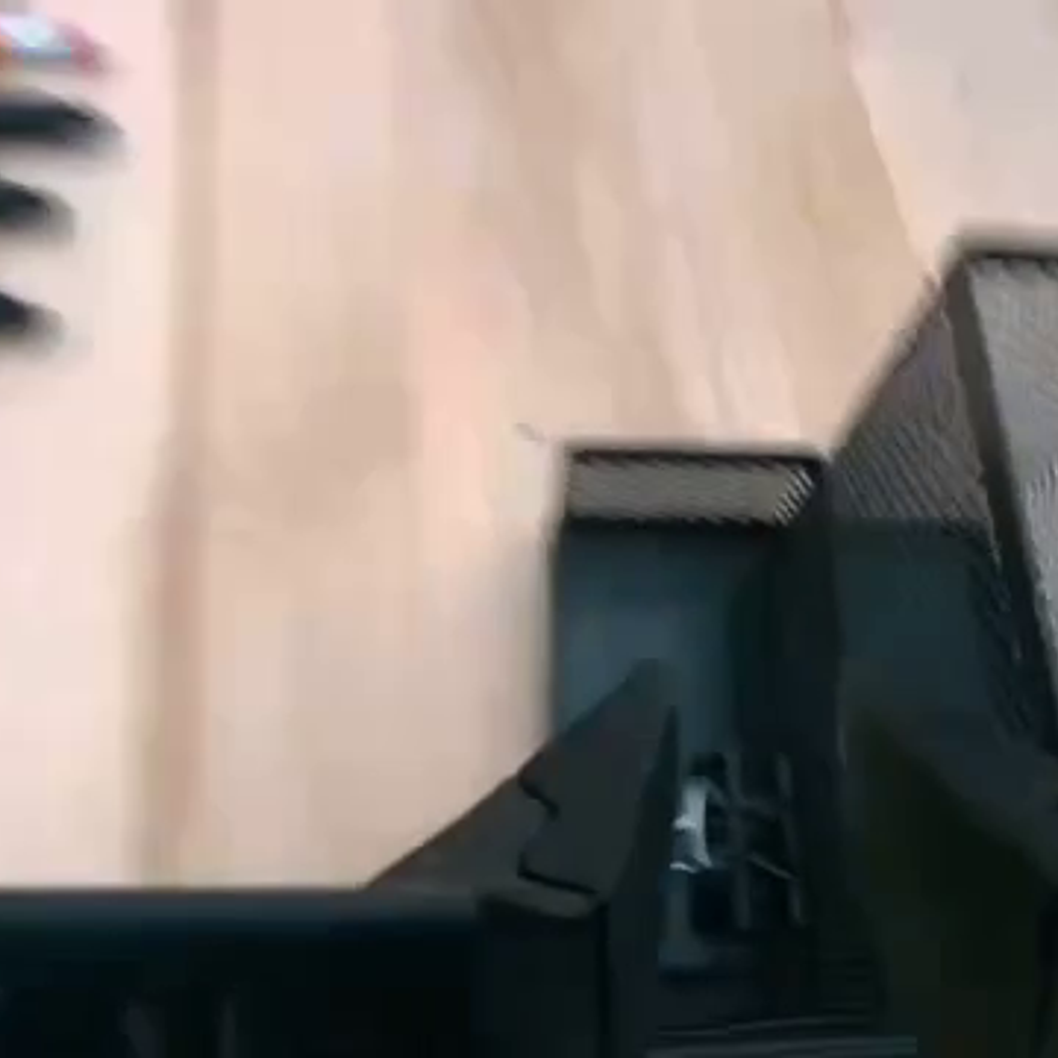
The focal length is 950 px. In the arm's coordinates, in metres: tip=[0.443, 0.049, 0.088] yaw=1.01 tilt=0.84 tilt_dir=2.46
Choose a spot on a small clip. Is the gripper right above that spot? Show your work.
Small clip: pixel (721, 833)
Going straight down, the gripper lands at: (653, 831)
Offset right in the image: about 0.012 m
Offset up in the image: about -0.001 m
Image right, in the arm's axes = (cos(yaw), sin(yaw)) = (cos(1.01), sin(1.01)) = (0.532, 0.847)
Image up, in the arm's axes = (-sin(yaw), cos(yaw)) = (-0.847, 0.532)
Move = offset right * image right + offset up * image up = 0.012 * (0.532, 0.847) + (-0.001) * (-0.847, 0.532) = (0.007, 0.010) m
Goal = tip + move = (0.443, 0.049) + (0.007, 0.010) = (0.450, 0.059) m
Distance to move = sqrt(0.007^2 + 0.010^2) = 0.012 m
Lined up (within 0.02 m)? 0.012 < 0.02, so yes
